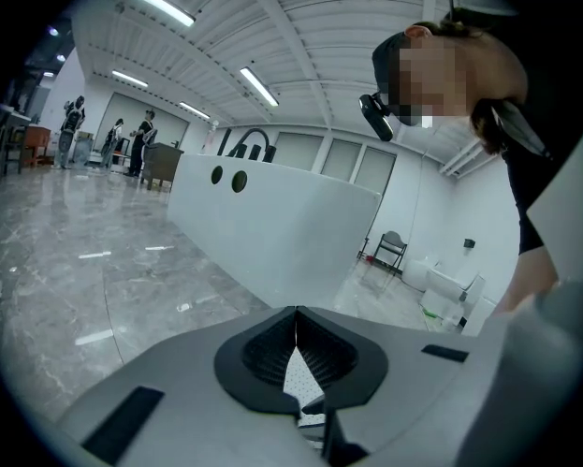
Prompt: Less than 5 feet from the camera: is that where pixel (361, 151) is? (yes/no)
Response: No

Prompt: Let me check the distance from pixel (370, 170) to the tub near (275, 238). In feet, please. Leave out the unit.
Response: 11.4

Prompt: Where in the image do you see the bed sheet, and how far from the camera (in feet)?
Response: Can't see any bed sheet

